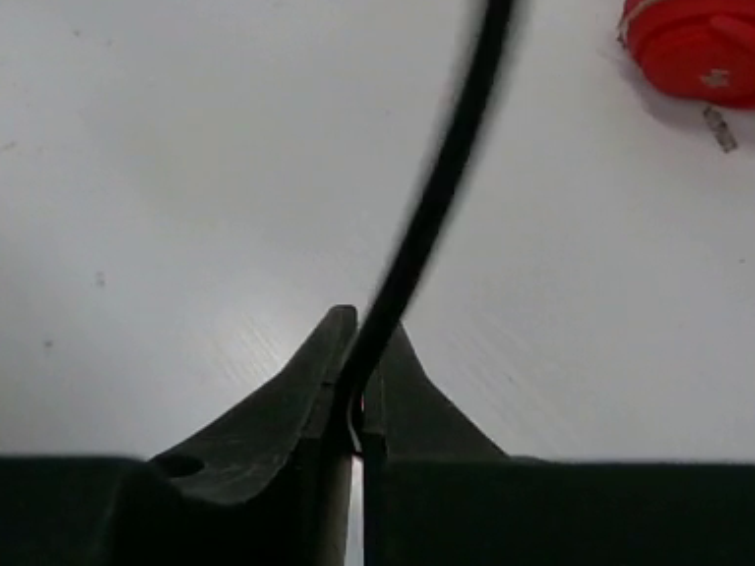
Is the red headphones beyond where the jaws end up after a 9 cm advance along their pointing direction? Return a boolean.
true
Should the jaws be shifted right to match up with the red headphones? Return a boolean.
true
